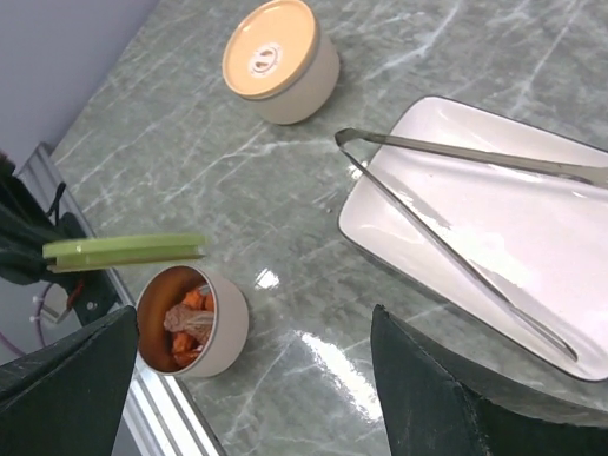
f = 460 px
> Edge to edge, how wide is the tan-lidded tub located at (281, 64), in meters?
Around 0.131 m
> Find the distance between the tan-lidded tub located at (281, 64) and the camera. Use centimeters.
Around 47.8 cm
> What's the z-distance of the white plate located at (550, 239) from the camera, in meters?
Around 0.354 m
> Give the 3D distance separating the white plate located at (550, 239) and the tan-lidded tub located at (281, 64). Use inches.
Around 12.0 in
